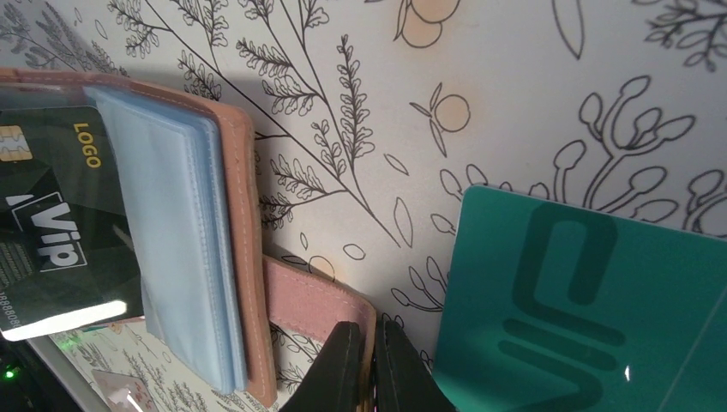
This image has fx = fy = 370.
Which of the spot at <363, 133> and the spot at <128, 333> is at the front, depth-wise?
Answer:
spot at <363, 133>
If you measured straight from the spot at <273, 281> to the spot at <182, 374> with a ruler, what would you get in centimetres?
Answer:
10.9
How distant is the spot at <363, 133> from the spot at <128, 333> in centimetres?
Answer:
19.4
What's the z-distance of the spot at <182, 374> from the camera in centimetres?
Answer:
17.7
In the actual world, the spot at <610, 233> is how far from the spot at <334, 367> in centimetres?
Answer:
5.3
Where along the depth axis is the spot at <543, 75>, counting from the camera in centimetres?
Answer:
5.9
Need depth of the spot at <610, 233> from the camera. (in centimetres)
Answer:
6.1
